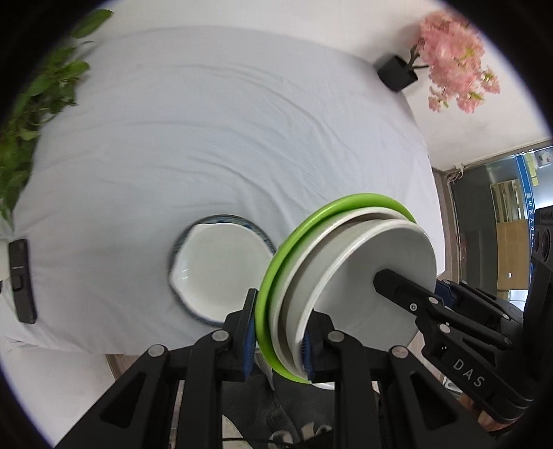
Prompt: Does the camera see the surface at (213, 120) at a greater distance than the surface at (307, 226)? Reply YES or NO.
Response: YES

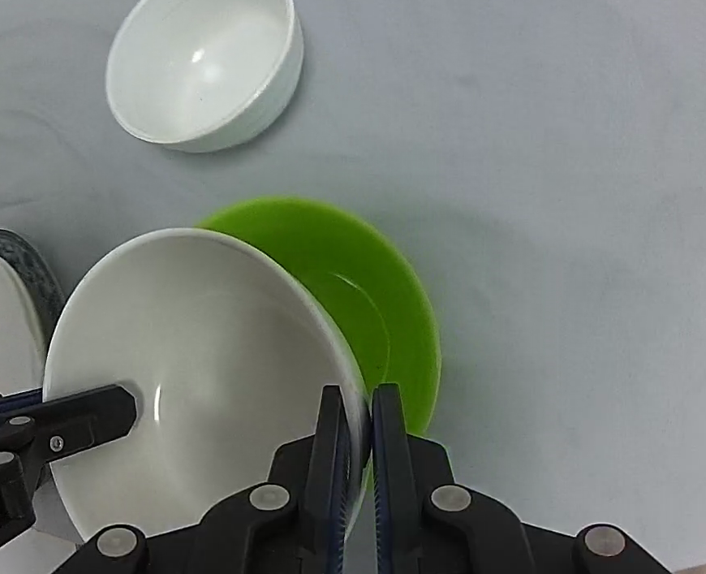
Prompt: Does the camera see the surface at (309, 529) at a greater distance than the surface at (682, 451)? Reply YES or NO.
Response: NO

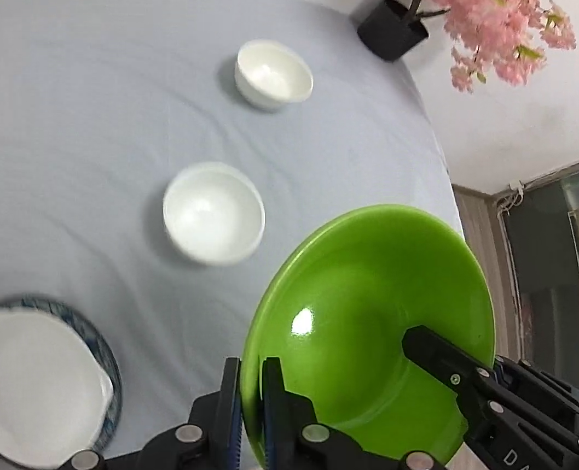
Prompt: Does the camera see the surface at (158, 51) at a greater distance than the surface at (476, 142)? Reply YES or NO.
Response: NO

